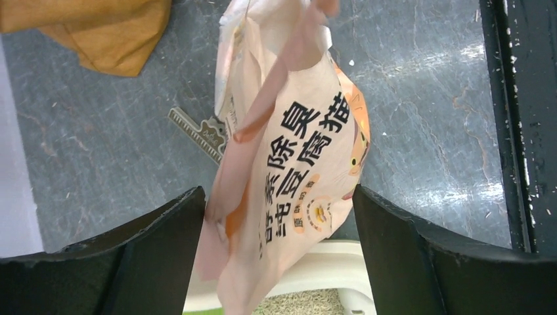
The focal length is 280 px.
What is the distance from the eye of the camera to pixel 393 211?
0.345 feet

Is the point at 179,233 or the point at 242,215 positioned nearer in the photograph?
the point at 179,233

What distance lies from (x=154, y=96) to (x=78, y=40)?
0.360 ft

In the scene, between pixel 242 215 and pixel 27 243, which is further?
pixel 27 243

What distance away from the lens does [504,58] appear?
0.322 m

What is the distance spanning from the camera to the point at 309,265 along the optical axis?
280 millimetres

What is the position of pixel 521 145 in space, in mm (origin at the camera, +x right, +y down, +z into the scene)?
(276, -15, 324)

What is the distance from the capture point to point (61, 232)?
0.472 m

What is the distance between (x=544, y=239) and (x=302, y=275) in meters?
0.288

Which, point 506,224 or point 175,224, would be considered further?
point 506,224

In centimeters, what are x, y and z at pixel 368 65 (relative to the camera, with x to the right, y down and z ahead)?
(10.7, -11.6, 35.2)

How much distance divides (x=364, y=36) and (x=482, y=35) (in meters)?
0.133

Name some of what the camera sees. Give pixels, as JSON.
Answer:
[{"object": "peach litter bag", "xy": [295, 164]}]

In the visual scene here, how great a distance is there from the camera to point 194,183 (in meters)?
0.414

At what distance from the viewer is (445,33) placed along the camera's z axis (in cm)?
33.2

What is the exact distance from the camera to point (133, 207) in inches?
17.28

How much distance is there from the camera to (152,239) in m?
0.088

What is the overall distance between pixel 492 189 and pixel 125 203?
20.05 inches
